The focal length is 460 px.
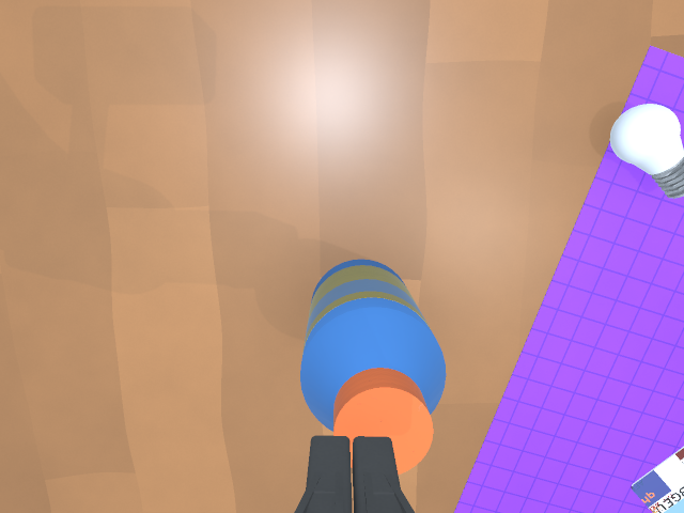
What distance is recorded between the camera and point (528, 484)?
0.279 metres

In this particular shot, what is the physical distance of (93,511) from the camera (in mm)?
278

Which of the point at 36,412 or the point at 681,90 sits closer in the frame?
the point at 681,90

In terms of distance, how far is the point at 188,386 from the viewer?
10.33 inches

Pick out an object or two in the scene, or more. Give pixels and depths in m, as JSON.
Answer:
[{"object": "bottle", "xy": [372, 360], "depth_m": 0.151}, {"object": "bulb", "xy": [652, 144], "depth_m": 0.212}]

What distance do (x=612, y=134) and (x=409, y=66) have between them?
0.105 meters

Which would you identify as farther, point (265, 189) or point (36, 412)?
point (36, 412)

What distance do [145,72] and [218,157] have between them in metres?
0.053

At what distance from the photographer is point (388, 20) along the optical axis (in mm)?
225

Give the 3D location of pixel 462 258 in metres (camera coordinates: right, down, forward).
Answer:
(0.066, 0.001, 0.250)

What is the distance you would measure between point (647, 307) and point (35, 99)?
343mm

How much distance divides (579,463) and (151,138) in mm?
307

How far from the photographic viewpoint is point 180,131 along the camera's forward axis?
0.766ft

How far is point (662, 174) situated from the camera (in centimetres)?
22.5

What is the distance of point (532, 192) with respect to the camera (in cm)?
24.3

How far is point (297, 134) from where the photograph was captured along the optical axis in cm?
23.5

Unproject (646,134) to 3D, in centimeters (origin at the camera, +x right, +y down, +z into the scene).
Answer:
(14.0, -5.6, 21.1)

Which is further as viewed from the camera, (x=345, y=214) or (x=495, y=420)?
(x=495, y=420)
